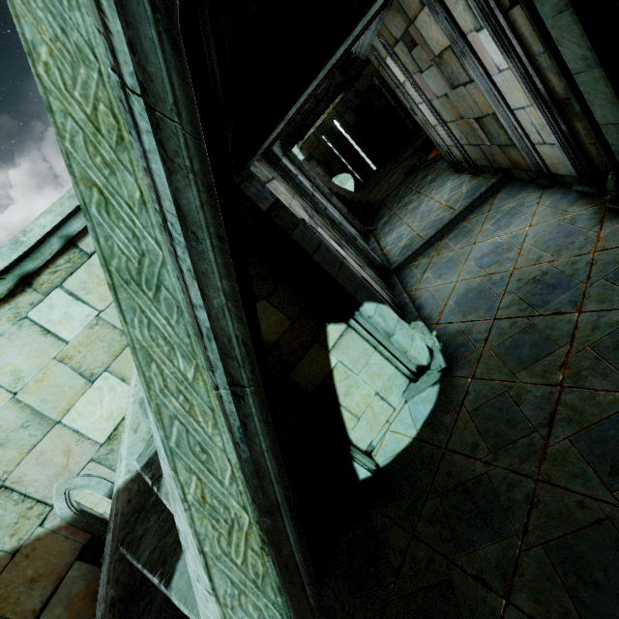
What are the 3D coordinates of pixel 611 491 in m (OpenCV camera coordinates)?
(2.26, 1.36, 2.31)

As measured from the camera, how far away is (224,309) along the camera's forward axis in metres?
1.03

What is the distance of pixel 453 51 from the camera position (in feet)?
15.6

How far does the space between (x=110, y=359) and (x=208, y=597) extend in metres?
2.79

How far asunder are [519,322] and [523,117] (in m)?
3.06

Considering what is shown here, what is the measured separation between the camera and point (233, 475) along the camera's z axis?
2.76 feet

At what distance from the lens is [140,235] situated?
80 centimetres

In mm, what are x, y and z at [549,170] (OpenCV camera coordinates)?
(3840, -2218, 4945)

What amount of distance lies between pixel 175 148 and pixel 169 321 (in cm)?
56

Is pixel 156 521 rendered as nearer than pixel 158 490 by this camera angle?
No

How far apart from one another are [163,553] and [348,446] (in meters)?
2.51

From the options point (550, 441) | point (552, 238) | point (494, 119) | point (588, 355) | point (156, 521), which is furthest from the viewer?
point (494, 119)

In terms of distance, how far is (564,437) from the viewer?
9.02ft

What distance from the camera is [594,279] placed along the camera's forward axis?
11.6 feet

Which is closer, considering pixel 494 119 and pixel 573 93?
pixel 573 93

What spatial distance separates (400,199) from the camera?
10820mm

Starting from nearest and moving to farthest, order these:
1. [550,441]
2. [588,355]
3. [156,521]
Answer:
[156,521], [550,441], [588,355]

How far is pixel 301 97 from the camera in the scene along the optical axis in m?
2.99

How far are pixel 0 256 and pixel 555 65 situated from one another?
5609 mm

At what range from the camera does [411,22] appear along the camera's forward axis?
5.12 metres

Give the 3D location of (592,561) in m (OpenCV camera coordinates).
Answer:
(1.97, 1.76, 2.16)

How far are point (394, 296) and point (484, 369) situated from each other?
2.80 m

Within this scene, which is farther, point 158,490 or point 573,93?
point 573,93
